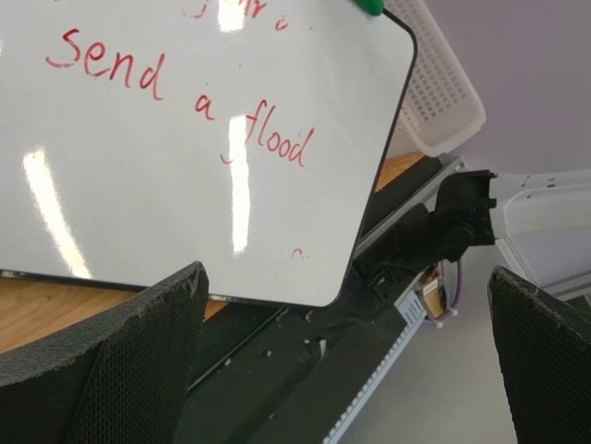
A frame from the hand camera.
Seen from the camera, the point at <302, 436> lies at a depth of 18.3 inches.
In this image, the depth of the point at <197, 402> is roughly 16.6 inches.
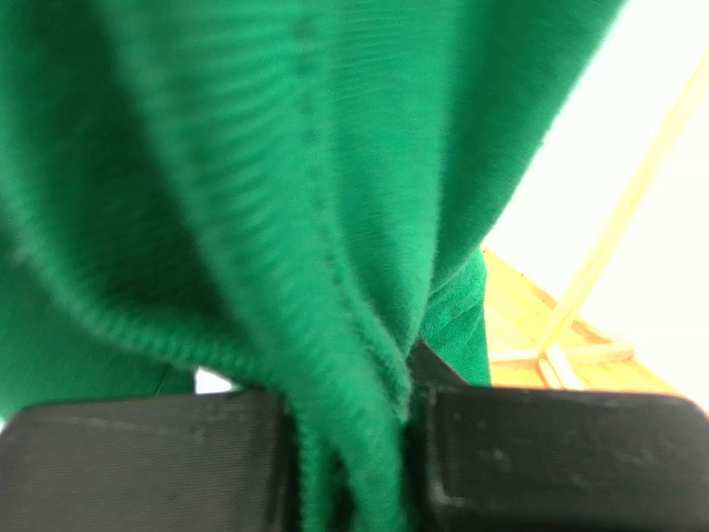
Seen from the camera, the point at <162, 413> lies at a depth of 1.4 inches.
In this image, the depth of the point at <639, 147> is roughly 21.0 inches.
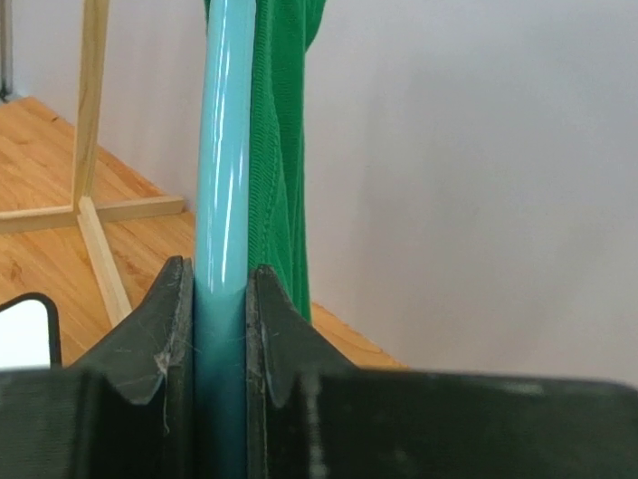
Seen from the camera, the point at <424, 341> lies at a depth of 26.8 inches.
In this image, the depth of the point at <532, 195> is roughly 21.4 inches.
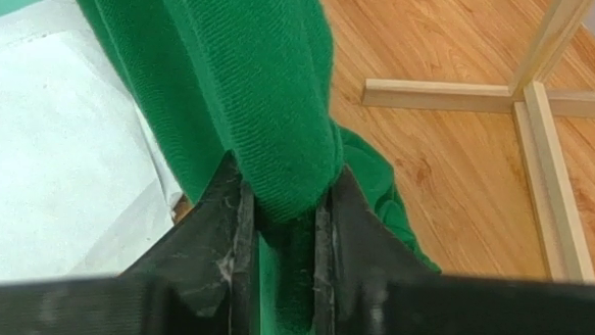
Seen from the camera, the point at <27, 63> lies at a depth of 20.7 inches.
In this image, the depth of the point at <301, 256> is roughly 4.8 inches.
